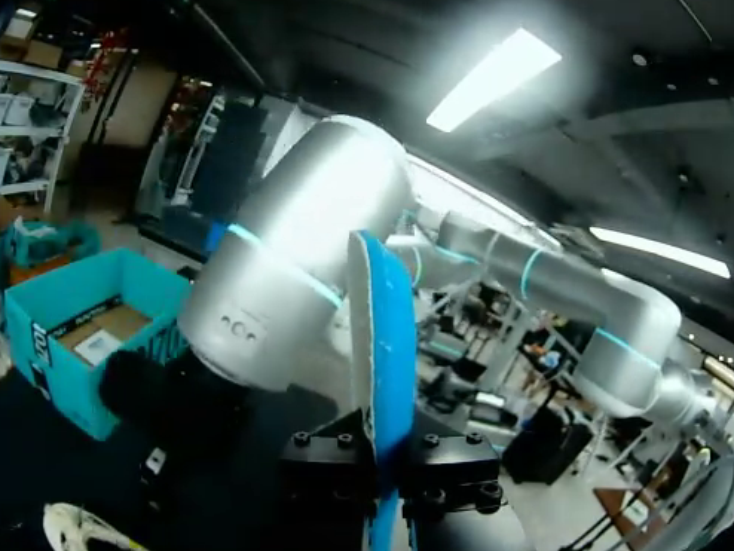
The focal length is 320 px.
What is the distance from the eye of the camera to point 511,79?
1.37m

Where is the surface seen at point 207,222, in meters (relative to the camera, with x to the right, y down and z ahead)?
(-0.813, -0.280, 1.438)

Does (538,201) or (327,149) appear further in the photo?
(538,201)

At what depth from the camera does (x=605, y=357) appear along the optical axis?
1.023 ft

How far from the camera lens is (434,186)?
455.1 centimetres

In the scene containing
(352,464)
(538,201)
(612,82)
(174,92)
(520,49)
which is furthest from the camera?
(538,201)

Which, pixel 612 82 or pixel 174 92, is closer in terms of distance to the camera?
pixel 612 82

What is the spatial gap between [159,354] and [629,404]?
795mm

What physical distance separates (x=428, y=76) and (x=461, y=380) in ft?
9.96

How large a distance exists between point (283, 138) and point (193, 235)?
143.83 inches

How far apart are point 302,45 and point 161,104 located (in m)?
2.04

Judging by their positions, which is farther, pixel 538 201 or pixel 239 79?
pixel 538 201

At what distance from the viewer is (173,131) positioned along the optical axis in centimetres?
313.4

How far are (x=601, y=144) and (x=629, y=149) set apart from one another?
316mm

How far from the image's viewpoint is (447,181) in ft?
14.78

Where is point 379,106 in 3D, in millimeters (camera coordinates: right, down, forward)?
(152, -2527, 4197)

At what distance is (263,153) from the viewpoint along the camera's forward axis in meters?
1.60

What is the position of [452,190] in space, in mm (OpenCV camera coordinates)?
(1285, -1305, 4552)

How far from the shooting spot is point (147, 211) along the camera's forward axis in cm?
328.3

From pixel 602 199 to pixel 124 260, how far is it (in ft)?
15.26

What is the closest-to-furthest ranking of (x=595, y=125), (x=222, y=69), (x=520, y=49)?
(x=520, y=49) < (x=595, y=125) < (x=222, y=69)

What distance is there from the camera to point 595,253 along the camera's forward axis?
439.6 centimetres

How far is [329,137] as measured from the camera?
19.4 cm
